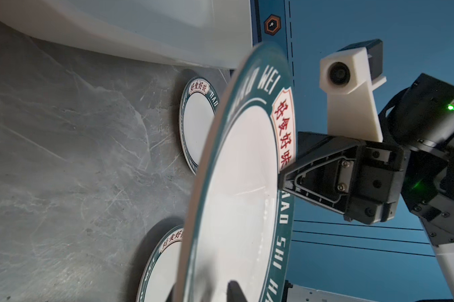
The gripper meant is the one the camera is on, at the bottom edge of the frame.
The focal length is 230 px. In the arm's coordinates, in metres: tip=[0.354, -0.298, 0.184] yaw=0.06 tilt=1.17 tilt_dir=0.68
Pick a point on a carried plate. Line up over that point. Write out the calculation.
Carried plate: at (234, 212)
Going straight down, the gripper lands at: (5, 250)
Error right in the picture ≈ 0.032 m
Error up in the picture ≈ 0.029 m
Picture right, in the arm's axes = (cos(yaw), sin(yaw)) = (cos(0.06), sin(0.06)) = (0.998, 0.060)
Picture up, in the arm's axes = (-sin(yaw), cos(yaw)) = (-0.060, 0.998)
Move = error right × picture right + error up × picture up = 0.032 × (0.998, 0.060) + 0.029 × (-0.060, 0.998) = (0.030, 0.031) m
New position = tip + move = (0.354, -0.298) + (0.030, 0.031) = (0.384, -0.267) m
Length of the move = √(0.030² + 0.031²) = 0.043 m
Already lined up (within 0.02 m)? 0.043 ≥ 0.02, so no
